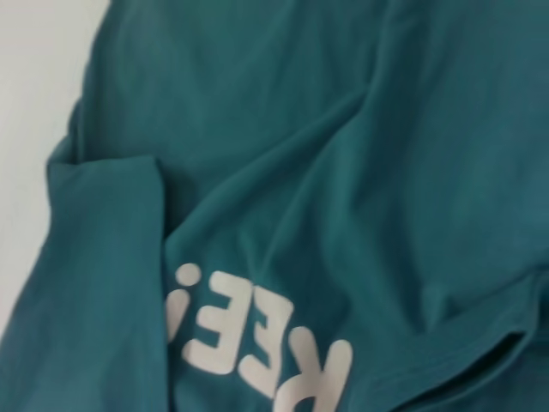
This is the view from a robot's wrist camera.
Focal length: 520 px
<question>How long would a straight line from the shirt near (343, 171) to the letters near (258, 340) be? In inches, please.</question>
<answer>Straight line: 4.0 inches.</answer>
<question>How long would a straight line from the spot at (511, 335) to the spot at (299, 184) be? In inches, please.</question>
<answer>Straight line: 5.1 inches.</answer>
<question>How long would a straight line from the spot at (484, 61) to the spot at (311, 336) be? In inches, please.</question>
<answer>Straight line: 6.4 inches.</answer>
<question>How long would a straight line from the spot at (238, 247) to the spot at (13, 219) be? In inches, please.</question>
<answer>Straight line: 8.4 inches.</answer>
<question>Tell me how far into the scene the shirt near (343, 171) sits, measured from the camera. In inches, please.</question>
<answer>That's 10.6 inches.</answer>
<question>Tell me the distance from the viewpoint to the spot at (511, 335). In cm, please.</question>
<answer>Looks like 21.0 centimetres.</answer>
